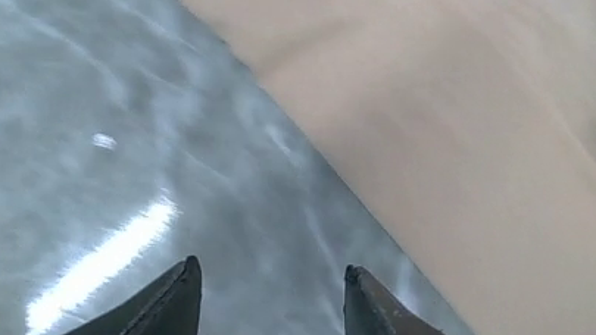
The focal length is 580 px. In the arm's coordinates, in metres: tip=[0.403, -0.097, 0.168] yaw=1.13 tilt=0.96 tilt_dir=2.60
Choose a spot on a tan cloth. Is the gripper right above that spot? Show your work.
Tan cloth: pixel (470, 52)
Spot straight below the gripper: (241, 263)
Error right in the picture ≈ 0.127 m
Error up in the picture ≈ 0.120 m
Picture right, in the arm's axes = (cos(yaw), sin(yaw)) = (cos(1.13), sin(1.13)) = (0.427, 0.904)
Picture up, in the arm's axes = (-sin(yaw), cos(yaw)) = (-0.904, 0.427)
Move = error right * picture right + error up * picture up = 0.127 * (0.427, 0.904) + 0.120 * (-0.904, 0.427) = (-0.054, 0.166) m
Target = tip + move = (0.403, -0.097) + (-0.054, 0.166) = (0.349, 0.069) m
Length of the move = sqrt((-0.054)^2 + 0.166^2) = 0.175 m
Lined up (within 0.02 m)? 0.175 >= 0.02, so no
